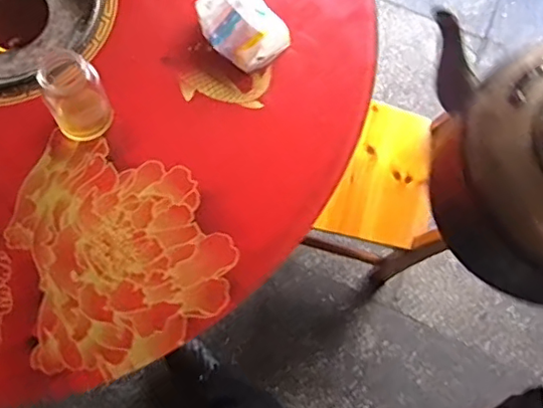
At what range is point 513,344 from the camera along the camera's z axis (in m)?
1.456

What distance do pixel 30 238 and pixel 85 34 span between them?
12.69 inches

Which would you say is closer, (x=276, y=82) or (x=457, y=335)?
(x=276, y=82)

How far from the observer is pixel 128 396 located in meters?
1.321

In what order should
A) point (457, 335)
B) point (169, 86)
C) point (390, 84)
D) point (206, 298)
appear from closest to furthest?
1. point (206, 298)
2. point (169, 86)
3. point (457, 335)
4. point (390, 84)

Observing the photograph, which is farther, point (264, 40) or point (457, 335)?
point (457, 335)

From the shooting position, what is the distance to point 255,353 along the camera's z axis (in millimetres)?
1364

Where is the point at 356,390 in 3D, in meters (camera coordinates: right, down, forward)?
(0.187, 0.414, 1.375)

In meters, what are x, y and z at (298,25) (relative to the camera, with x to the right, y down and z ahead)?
(0.041, -0.278, 0.888)

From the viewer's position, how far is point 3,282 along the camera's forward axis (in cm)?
74.2

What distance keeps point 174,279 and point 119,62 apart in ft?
1.119

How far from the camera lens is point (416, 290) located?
57.38 inches

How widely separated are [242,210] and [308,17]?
32.7 cm

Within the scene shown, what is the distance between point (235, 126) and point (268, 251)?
18.5 centimetres

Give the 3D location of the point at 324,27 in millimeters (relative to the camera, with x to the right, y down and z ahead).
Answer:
(81, -272, 881)

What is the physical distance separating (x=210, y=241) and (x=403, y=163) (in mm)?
572

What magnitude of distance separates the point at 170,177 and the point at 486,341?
98.5cm

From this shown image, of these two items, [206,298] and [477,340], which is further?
[477,340]

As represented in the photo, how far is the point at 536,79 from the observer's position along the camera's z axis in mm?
483

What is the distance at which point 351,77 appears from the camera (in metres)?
0.857

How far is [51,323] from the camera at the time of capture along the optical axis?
0.732m

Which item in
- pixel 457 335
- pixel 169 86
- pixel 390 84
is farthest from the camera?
pixel 390 84

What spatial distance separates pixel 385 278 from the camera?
4.734ft
